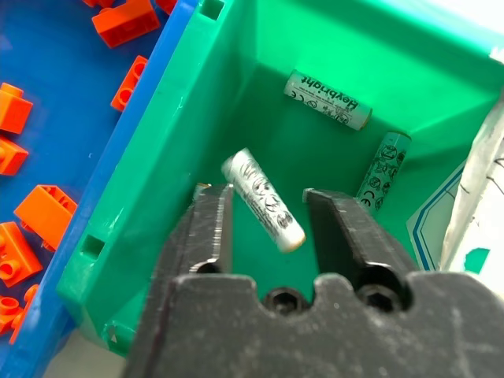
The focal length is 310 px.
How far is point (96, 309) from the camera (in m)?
0.107
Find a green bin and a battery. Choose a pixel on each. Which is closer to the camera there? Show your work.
Green bin: pixel (260, 127), depth ≈ 18.8 cm
Battery: pixel (263, 199), depth ≈ 13.3 cm
Compare the depths: 13.3 < 18.8
Answer: battery
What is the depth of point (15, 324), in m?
0.161
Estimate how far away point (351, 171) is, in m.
0.187
